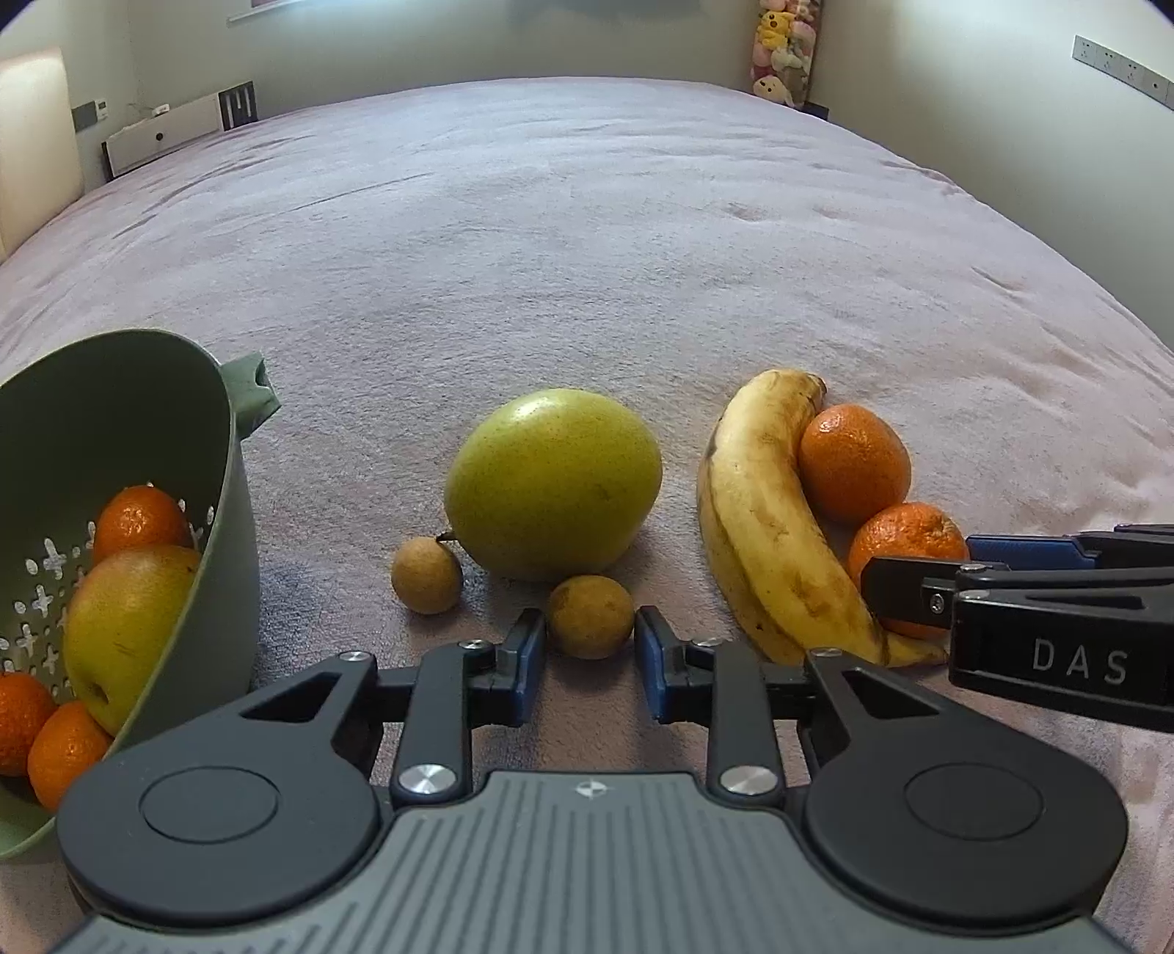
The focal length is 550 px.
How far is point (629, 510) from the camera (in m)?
0.166
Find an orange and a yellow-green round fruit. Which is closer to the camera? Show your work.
Orange: at (853, 461), depth ≈ 18.4 cm
Yellow-green round fruit: at (552, 488), depth ≈ 15.6 cm
Depths: 15.6 < 18.4
Closer: yellow-green round fruit
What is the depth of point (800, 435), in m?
0.206
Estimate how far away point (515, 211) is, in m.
0.403
